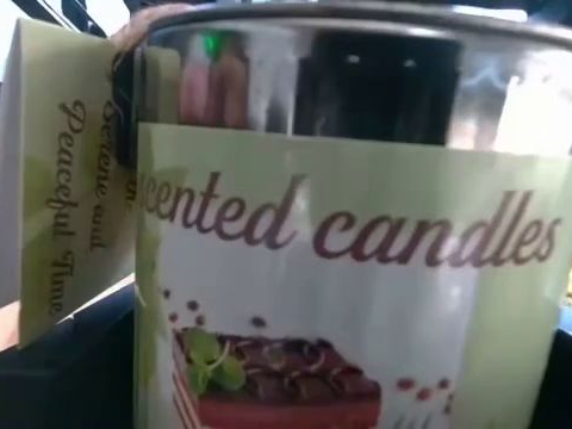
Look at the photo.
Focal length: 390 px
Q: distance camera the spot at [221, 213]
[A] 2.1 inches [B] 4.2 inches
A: A
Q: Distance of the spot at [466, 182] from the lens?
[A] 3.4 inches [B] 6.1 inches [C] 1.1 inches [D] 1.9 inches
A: D
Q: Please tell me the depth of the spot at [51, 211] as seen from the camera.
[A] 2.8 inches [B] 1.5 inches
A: A
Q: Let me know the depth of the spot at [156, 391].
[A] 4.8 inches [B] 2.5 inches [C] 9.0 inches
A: B
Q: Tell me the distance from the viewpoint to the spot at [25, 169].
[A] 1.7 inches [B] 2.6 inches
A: B
